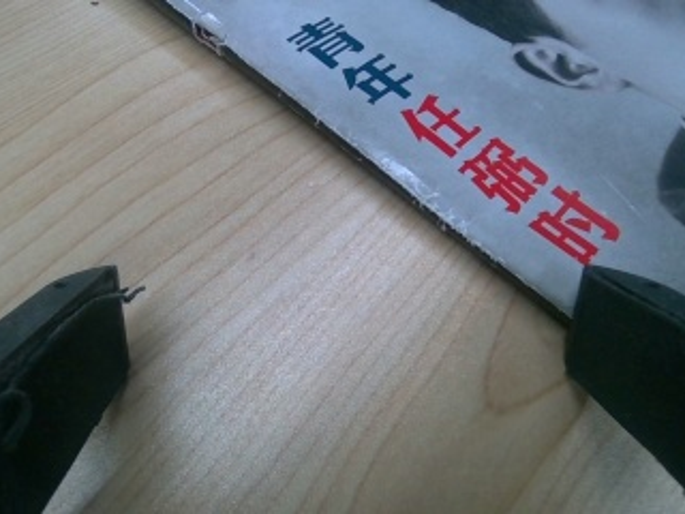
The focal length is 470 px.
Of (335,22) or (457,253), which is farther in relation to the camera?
(335,22)

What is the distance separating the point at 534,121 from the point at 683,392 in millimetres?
78

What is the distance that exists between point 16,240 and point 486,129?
119 millimetres

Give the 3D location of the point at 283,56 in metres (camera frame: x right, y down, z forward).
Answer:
(-0.016, -0.055, 0.126)

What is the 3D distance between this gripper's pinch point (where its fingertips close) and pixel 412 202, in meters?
0.027

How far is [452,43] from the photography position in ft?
0.440

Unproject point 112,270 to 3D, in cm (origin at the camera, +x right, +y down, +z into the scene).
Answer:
(-4.1, 0.2, 8.0)

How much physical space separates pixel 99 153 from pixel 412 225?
0.271ft

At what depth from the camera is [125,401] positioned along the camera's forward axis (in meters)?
0.091

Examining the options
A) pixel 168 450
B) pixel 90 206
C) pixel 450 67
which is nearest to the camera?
pixel 168 450

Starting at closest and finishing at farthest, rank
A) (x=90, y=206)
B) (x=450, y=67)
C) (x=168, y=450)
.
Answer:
(x=168, y=450), (x=90, y=206), (x=450, y=67)

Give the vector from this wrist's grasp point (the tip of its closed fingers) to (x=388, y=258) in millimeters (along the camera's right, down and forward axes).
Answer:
(12, -7, -4)

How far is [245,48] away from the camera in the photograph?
0.415 feet

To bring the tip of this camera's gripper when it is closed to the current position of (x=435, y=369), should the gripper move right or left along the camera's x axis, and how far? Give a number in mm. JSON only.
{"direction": "right", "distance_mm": 21}

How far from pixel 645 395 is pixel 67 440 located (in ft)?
0.289

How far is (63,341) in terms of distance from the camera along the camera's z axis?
0.211 feet

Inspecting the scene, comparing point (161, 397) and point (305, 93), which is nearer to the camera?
point (161, 397)

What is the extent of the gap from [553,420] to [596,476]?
0.012 metres

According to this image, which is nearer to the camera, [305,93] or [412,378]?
[412,378]

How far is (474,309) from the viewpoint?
10.6 centimetres

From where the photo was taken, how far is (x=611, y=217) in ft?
0.374

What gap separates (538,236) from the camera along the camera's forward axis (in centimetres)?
11.0

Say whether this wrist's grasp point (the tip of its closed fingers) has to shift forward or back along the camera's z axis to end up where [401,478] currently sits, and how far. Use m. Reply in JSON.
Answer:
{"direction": "back", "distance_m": 0.024}

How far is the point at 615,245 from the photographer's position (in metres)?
0.111

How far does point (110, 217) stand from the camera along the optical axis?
0.108m

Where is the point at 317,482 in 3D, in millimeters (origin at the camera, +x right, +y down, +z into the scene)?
(-5, 43, 88)

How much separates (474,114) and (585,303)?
60 millimetres
